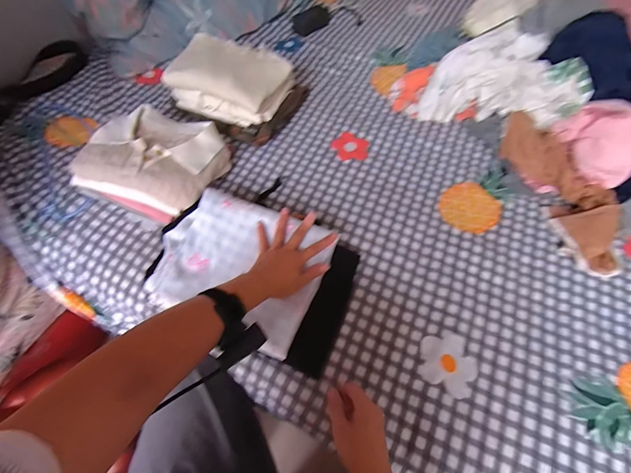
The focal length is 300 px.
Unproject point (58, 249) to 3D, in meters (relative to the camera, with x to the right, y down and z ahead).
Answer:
(-0.501, 0.026, 0.589)

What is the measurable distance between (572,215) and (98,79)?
1193 mm

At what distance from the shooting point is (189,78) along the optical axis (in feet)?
2.239

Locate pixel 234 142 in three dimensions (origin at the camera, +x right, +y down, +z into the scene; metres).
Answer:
(-0.196, -0.229, 0.731)

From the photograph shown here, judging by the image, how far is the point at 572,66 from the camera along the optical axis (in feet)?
2.010

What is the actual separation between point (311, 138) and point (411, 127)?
0.251 m

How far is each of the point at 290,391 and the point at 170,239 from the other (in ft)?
1.080

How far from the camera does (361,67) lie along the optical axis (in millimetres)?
896

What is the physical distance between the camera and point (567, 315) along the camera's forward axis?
0.524 metres

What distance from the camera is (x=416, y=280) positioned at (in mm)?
555

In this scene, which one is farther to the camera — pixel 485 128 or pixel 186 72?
pixel 485 128

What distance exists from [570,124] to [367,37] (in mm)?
641

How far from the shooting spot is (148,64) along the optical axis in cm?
88.8

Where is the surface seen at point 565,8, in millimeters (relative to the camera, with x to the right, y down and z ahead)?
(596, -544, 721)

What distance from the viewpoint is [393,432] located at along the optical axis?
1.454 feet

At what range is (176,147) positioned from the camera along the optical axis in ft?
2.008

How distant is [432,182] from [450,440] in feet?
1.579

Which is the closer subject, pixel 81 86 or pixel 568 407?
pixel 568 407

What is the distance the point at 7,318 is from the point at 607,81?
125.3 centimetres

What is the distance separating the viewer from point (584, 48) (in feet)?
1.997

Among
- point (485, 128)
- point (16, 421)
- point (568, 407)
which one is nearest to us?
point (16, 421)

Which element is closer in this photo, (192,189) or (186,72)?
(192,189)

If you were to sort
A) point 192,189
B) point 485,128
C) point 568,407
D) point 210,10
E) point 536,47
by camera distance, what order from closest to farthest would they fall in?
point 568,407, point 192,189, point 536,47, point 485,128, point 210,10
